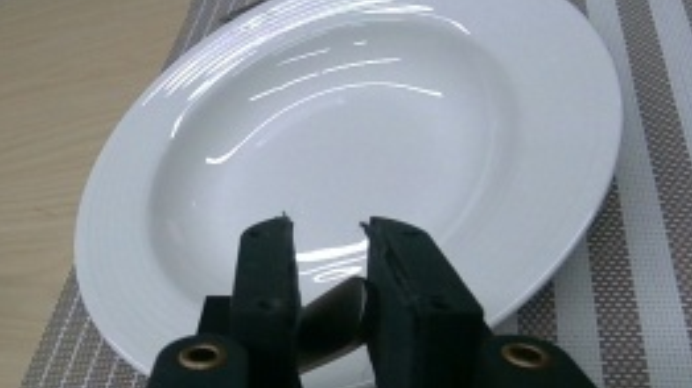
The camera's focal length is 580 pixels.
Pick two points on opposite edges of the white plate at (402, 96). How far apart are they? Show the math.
True size ≈ 20.9 cm
Edge pixels: (85, 192), (618, 119)
Size in pixels = √((618 - 85)² + (192 - 119)²) = 538 px
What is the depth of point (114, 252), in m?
0.233
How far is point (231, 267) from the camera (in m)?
0.239
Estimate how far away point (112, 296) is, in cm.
21.6
